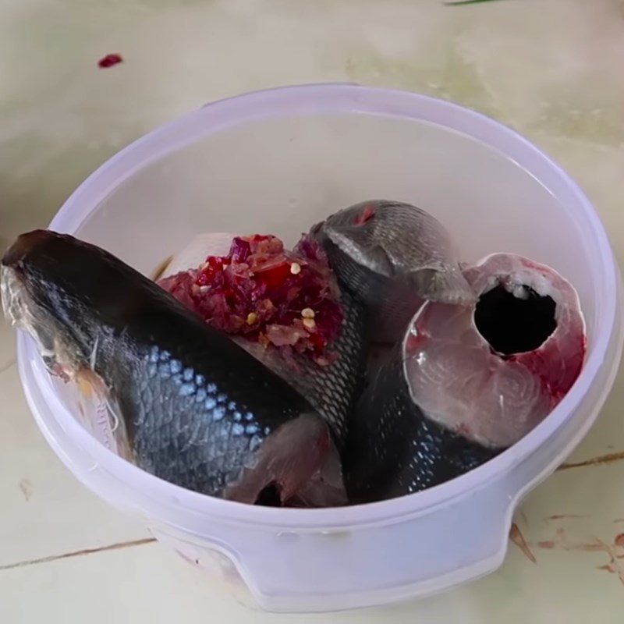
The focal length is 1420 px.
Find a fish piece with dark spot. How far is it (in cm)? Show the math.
Position in the image: (466, 380)
Edges: (349, 494), (569, 284)
Apparent size = √((569 - 349)² + (494 - 284)²) = 304 px
True size ≈ 10.7 cm
Depth = focal length · true size / apparent size = 1420 · 10.7 / 304 = 50.0 cm
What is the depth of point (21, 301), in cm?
48.1
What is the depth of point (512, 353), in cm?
49.5
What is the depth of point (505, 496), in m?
0.468
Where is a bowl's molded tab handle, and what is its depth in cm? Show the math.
Position in the image: (377, 556)
Edges: (244, 579), (508, 530)
Apparent size = √((508 - 244)² + (579 - 530)²) = 269 px
True size ≈ 8.8 cm
Depth = focal length · true size / apparent size = 1420 · 8.8 / 269 = 46.5 cm
